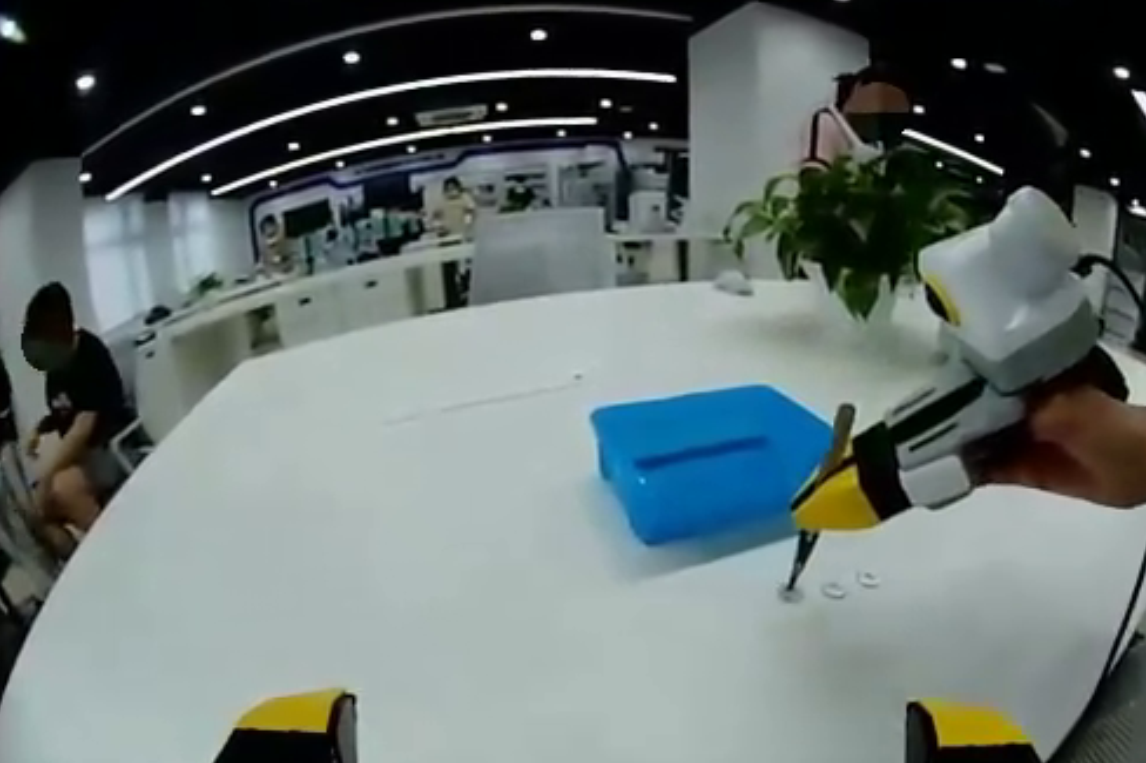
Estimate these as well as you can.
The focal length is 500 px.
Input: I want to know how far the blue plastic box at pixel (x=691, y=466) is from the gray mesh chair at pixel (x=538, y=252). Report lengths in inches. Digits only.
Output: 50.6
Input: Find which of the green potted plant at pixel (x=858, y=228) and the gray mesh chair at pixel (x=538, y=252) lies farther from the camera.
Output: gray mesh chair
